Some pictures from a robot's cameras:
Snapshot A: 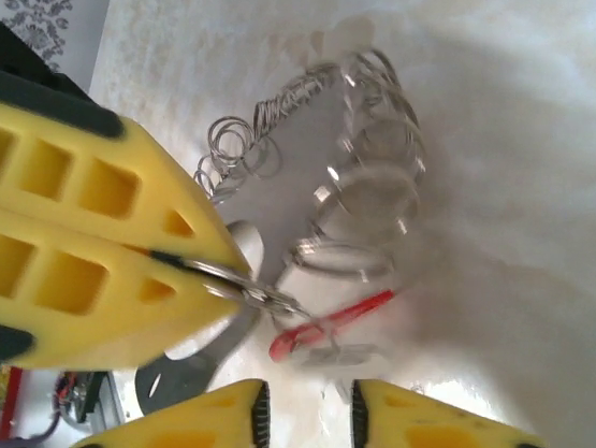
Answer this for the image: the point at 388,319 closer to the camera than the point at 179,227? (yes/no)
No
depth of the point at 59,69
Approximately 59.6 centimeters
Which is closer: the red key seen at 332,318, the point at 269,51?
The red key seen at 332,318
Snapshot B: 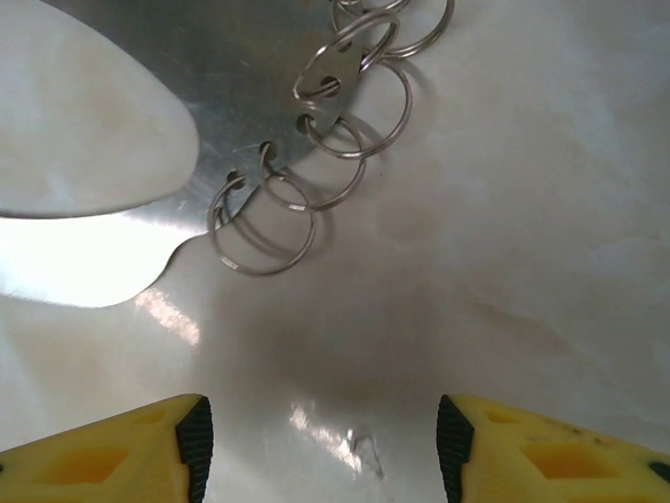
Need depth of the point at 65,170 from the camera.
Approximately 10.3 centimeters
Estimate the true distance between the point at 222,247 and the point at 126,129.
Approximately 3.5 centimeters
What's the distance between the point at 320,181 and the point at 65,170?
Approximately 6.0 centimeters
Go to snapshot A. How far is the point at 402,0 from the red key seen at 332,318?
Approximately 11.0 centimeters
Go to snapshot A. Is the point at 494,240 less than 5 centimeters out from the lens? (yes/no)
No
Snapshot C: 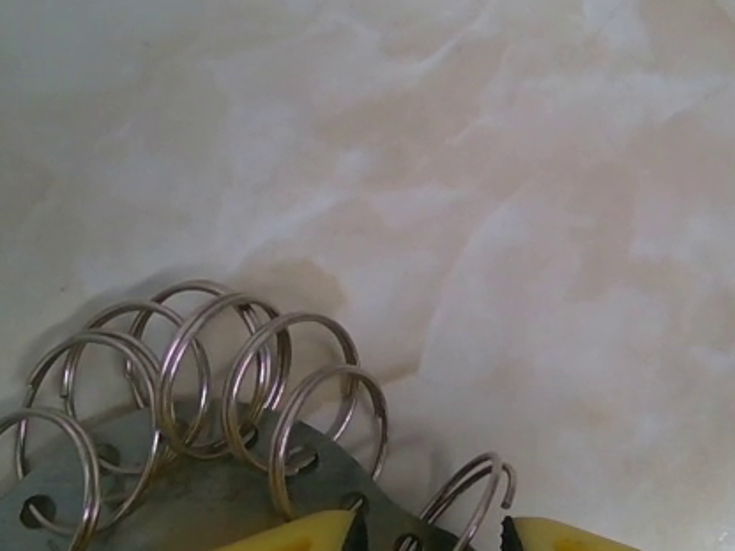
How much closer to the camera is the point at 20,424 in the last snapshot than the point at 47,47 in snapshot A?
48.4 centimeters
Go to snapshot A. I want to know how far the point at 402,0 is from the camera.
Approximately 14.2 centimeters
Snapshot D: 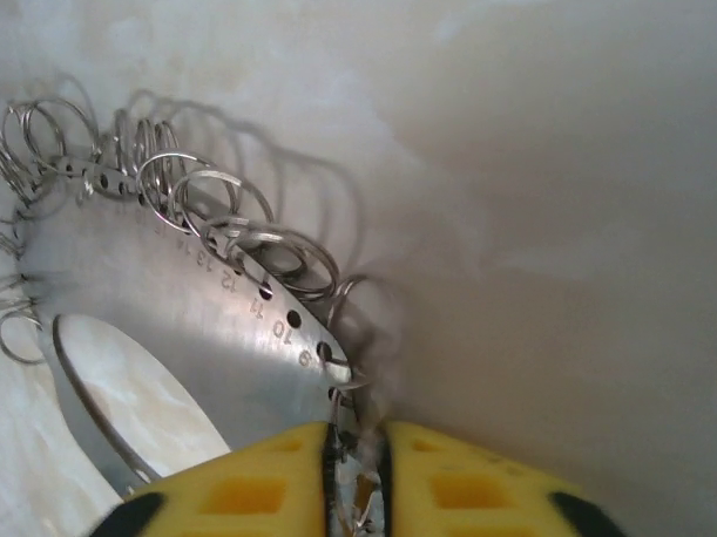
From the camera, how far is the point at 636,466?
Approximately 7.2 centimeters
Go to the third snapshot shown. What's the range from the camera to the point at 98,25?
Approximately 11.5 centimeters
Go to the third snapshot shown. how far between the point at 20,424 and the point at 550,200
Approximately 8.7 centimeters
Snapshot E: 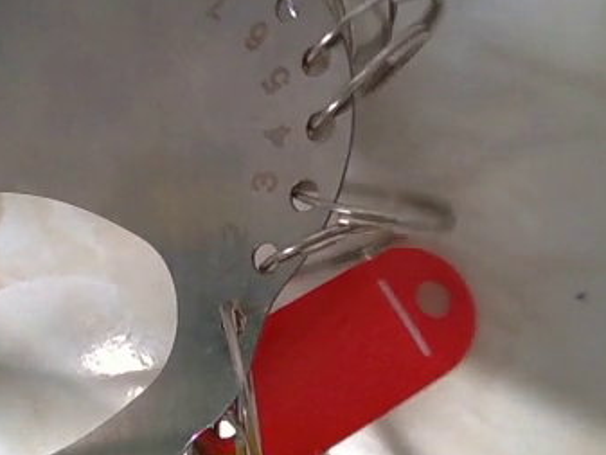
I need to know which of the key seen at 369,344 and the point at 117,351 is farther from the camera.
The point at 117,351
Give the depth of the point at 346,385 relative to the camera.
Approximately 11.7 centimeters
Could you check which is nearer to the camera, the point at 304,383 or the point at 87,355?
The point at 304,383
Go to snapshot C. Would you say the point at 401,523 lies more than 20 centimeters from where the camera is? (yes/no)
No
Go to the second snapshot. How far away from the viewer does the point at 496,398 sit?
Approximately 10.4 centimeters
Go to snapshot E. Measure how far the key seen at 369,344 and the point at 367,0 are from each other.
Approximately 5.7 centimeters
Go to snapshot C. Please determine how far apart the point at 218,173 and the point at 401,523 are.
Approximately 6.0 centimeters
